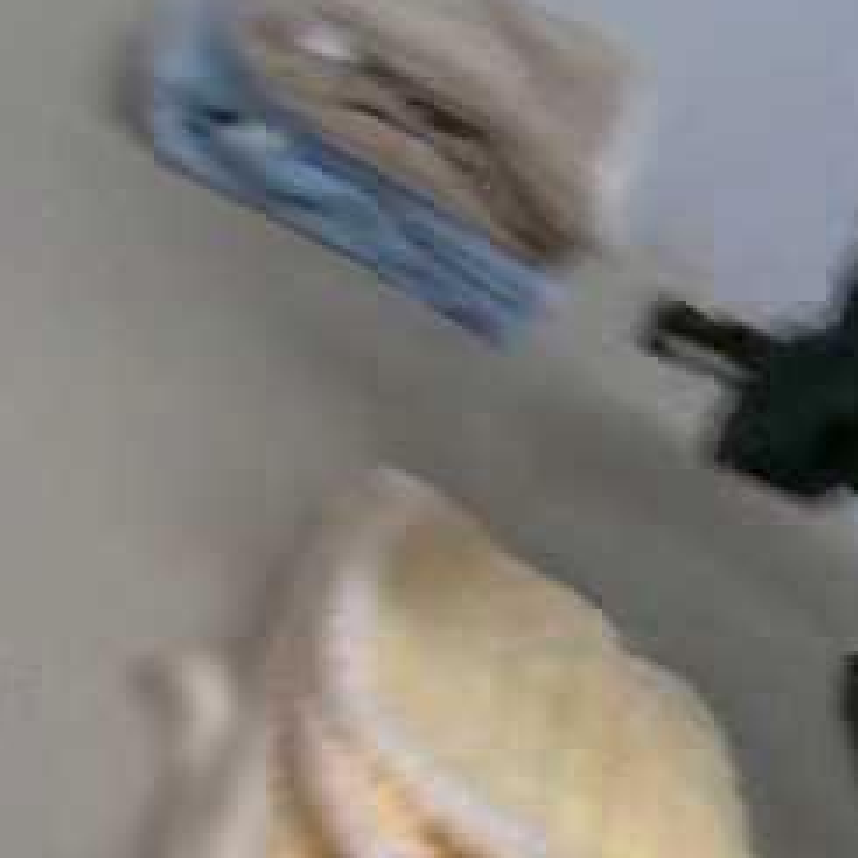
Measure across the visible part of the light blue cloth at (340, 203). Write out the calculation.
Physical size ≈ 16.3 cm
Opposite edges: (150, 45), (511, 345)
Apparent size = √((511 - 150)² + (345 - 45)²) = 469 px
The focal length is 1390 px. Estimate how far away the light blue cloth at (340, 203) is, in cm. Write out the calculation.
Distance = focal length × physical size / apparent size = 1390 × 16.3 / 469 = 48.3 cm
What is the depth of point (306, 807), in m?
0.258
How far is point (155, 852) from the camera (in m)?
0.242
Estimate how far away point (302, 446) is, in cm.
38.9
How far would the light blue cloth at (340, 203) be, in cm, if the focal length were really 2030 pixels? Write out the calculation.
Distance = focal length × physical size / apparent size = 2030 × 16.3 / 469 = 70.6 cm
